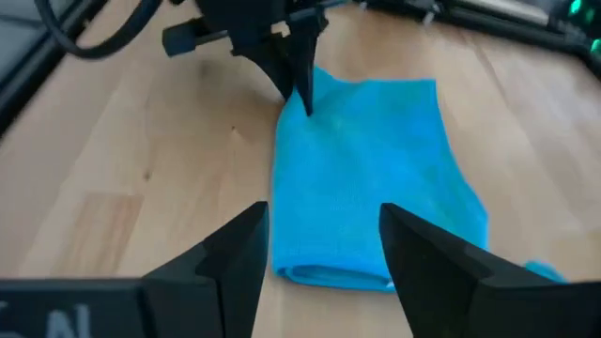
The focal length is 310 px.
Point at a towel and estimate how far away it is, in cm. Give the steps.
Location: (363, 155)
Edges: (272, 174), (471, 188)
Apparent size = √((471 - 272)² + (188 - 174)²) = 199 px
Real size ≈ 17.0 cm
Depth = focal length × real size / apparent size = 310 × 17.0 / 199 = 26.5 cm
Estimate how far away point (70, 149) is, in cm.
20.7
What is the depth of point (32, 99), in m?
0.224
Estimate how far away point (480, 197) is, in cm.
27.1
